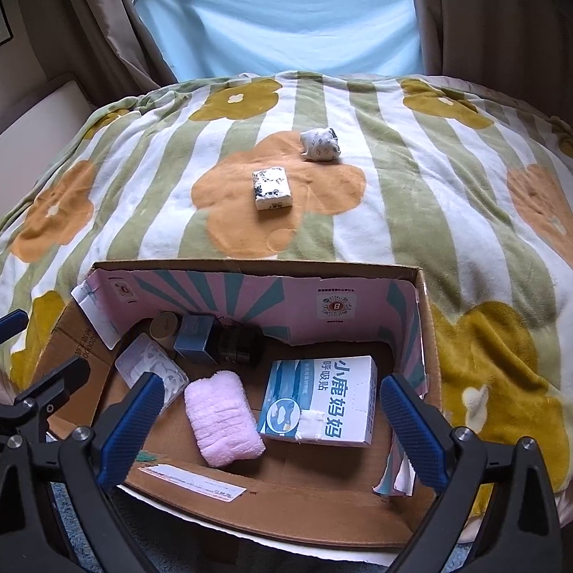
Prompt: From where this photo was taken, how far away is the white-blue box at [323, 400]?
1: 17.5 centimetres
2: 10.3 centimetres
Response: 1

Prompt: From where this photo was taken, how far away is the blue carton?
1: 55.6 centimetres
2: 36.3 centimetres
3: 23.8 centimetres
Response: 3

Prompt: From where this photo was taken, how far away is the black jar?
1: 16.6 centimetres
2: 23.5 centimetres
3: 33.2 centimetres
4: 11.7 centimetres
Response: 2

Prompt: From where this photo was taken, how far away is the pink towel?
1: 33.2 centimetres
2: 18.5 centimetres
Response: 2

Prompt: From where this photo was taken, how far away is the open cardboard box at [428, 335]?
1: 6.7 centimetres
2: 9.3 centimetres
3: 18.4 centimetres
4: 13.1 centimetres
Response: 4

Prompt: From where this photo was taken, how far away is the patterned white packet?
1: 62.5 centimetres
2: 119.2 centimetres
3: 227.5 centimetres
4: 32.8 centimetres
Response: 4

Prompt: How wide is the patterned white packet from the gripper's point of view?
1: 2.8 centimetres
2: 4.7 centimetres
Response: 2

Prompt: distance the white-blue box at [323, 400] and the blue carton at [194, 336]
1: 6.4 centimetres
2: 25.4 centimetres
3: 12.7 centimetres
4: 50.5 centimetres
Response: 3

